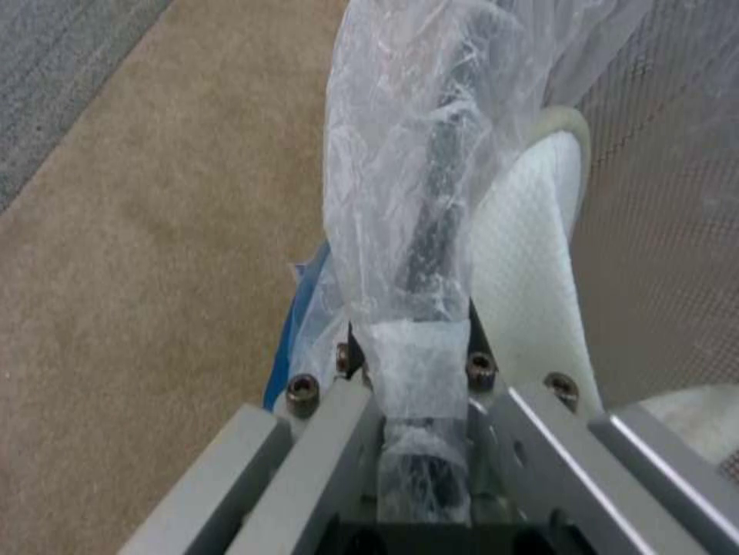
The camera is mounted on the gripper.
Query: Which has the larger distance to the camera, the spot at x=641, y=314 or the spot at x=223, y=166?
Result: spot at x=223, y=166
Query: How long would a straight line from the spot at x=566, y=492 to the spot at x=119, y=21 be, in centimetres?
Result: 67.3
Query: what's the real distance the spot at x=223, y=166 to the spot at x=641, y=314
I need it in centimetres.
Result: 42.0
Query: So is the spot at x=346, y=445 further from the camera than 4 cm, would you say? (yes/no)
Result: Yes
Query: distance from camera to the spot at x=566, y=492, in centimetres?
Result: 6.9
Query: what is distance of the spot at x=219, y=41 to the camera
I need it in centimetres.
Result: 52.5
